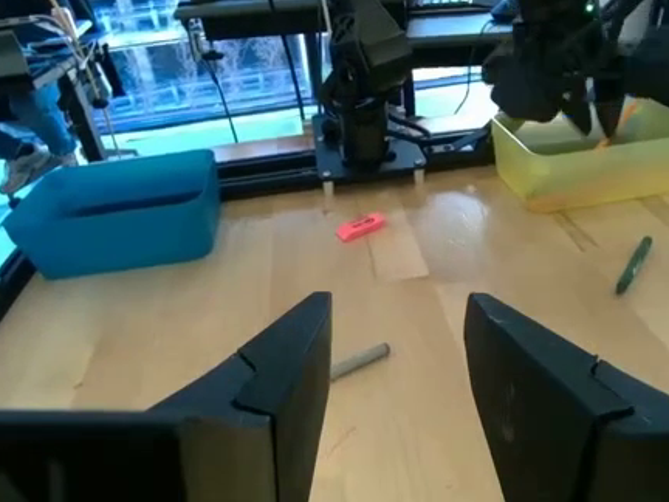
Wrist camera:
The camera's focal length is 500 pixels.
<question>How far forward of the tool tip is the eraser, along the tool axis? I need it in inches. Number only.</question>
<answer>15.2</answer>
